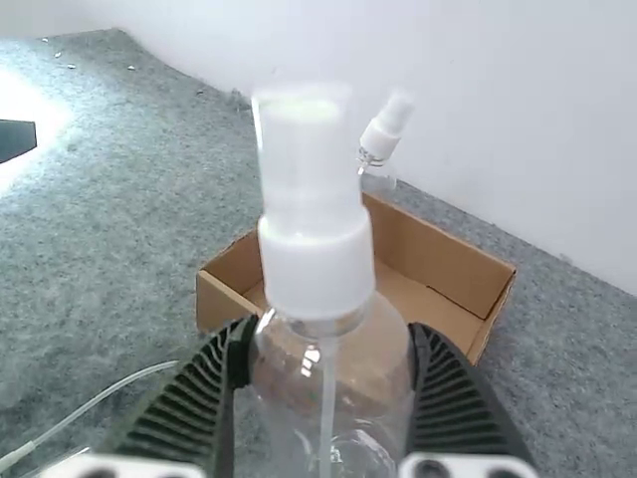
Input: depth check: the point at (x=314, y=57) vs the point at (x=72, y=382), which is farther
A) the point at (x=314, y=57) B) the point at (x=72, y=382)
Output: A)
Input: Estimate depth: the point at (x=23, y=31).
A) 1.248 meters B) 0.817 meters
Output: B)
Input: Please determine whether the point at (x=132, y=350) is closer to the camera than the point at (x=388, y=219).
A) No B) Yes
Output: B)
